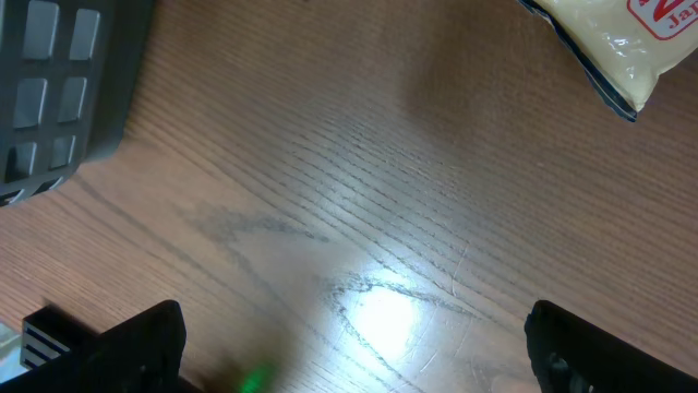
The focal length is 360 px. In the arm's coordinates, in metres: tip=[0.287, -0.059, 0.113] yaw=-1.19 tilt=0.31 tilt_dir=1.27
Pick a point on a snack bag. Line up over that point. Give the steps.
Snack bag: at (628, 37)
Going straight down, the gripper lands at: (399, 202)
Error right in the picture ≈ 0.087 m
Error up in the picture ≈ 0.082 m
Picture right, in the arm's axes = (cos(yaw), sin(yaw)) = (cos(-1.19), sin(-1.19)) = (0.372, -0.928)
Picture up, in the arm's axes = (-sin(yaw), cos(yaw)) = (0.928, 0.372)
Move = error right · picture right + error up · picture up = 0.087 · (0.372, -0.928) + 0.082 · (0.928, 0.372) = (0.108, -0.050) m
Target = tip + move = (0.287, -0.059) + (0.108, -0.050) = (0.395, -0.109) m
Distance to move = √(0.108² + (-0.050)²) = 0.119 m
Lined up already (within 0.02 m)? 0.119 ≥ 0.02, so no
